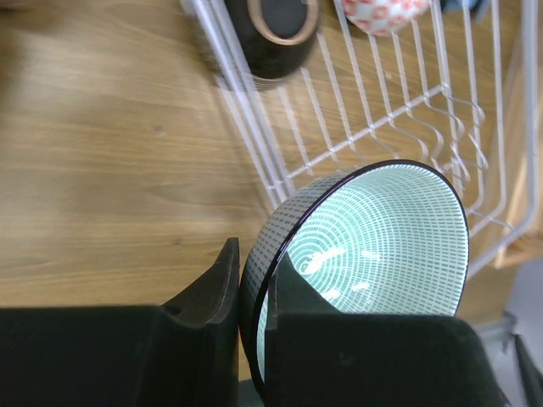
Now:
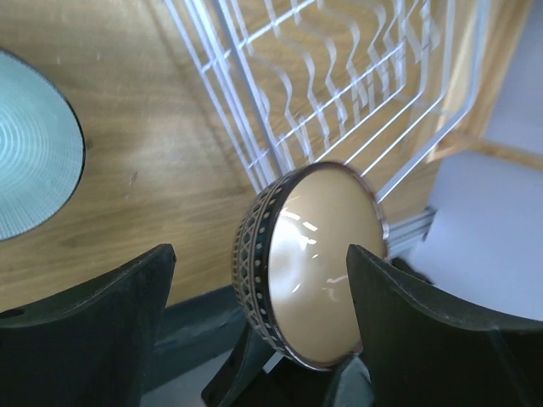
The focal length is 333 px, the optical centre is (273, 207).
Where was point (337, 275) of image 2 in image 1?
hidden
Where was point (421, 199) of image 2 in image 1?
[496, 306]
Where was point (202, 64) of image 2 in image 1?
[271, 184]
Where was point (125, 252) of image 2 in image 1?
hidden
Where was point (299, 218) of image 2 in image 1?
hidden
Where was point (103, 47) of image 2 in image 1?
[198, 175]
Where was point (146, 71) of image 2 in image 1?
[227, 190]
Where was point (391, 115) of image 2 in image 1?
hidden
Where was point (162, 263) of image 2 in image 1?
on the gripper
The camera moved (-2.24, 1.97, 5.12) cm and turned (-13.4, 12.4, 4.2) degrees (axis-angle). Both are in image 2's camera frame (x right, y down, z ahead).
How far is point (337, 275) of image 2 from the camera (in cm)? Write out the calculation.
Match in image 1: hidden, so can't triangulate
Depth by eye ≈ 21.1 cm
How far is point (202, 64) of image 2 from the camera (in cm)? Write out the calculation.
Match in image 1: (271, 184)
Lens distortion: small
Corrected for the turn = (271, 184) rotated by (13.4, -12.4, -4.2) degrees = (191, 104)
Parallax in y = 104 − 64 = 40 px
Pixels from centre = 104 − 207 = -103 px
Depth = (focal length × move down − pixels from centre × move ahead) ÷ parallax = (333 × 1.97 − (-103) × 5.12) ÷ 40 = (656.01 − (-527.36)) ÷ 40 = 1183.37 ÷ 40 = 29.6 cm
